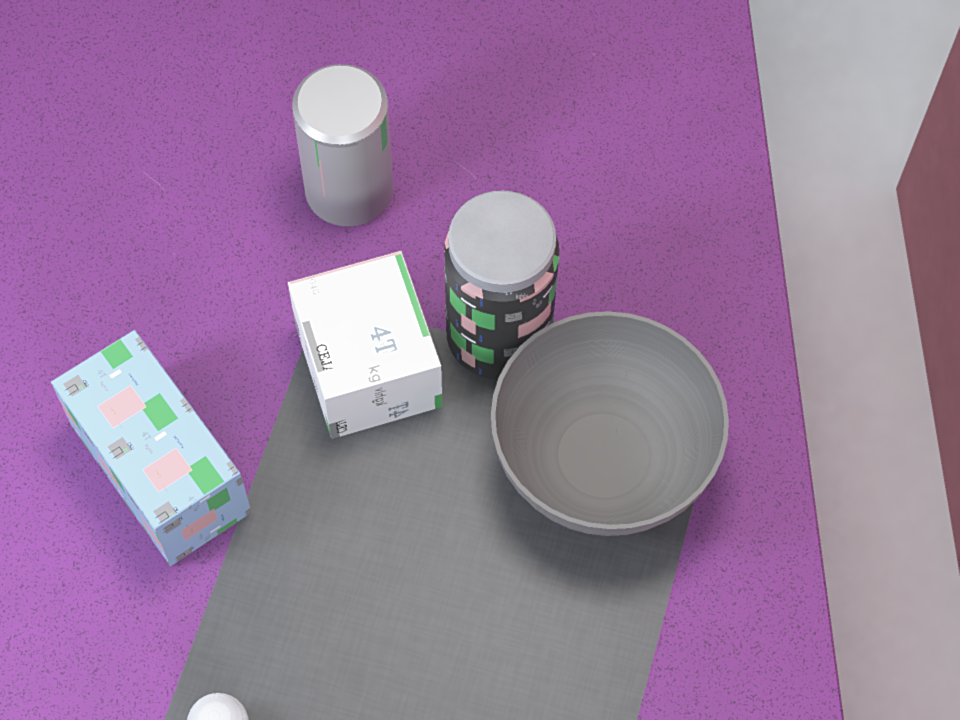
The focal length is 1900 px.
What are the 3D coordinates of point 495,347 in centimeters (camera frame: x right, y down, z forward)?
(1.1, -0.9, 130.3)

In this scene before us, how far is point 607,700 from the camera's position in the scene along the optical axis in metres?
1.255

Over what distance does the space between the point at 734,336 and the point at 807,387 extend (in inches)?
26.81

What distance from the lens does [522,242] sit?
1.237m

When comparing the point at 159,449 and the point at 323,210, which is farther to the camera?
the point at 323,210

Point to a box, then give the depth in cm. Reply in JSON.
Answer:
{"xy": [366, 344], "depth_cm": 129.1}

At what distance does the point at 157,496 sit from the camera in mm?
1238

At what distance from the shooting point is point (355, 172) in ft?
4.393

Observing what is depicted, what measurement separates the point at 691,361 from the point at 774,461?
0.323ft

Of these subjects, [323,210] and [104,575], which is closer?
[104,575]

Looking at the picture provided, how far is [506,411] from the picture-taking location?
1.300 metres

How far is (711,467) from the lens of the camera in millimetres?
1269

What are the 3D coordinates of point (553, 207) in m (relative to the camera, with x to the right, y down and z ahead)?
(0.055, -0.114, 1.418)

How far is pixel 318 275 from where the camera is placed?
1.314 m

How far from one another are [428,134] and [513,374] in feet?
0.795

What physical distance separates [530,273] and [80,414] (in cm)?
31.4

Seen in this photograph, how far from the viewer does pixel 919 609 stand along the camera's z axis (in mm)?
1925
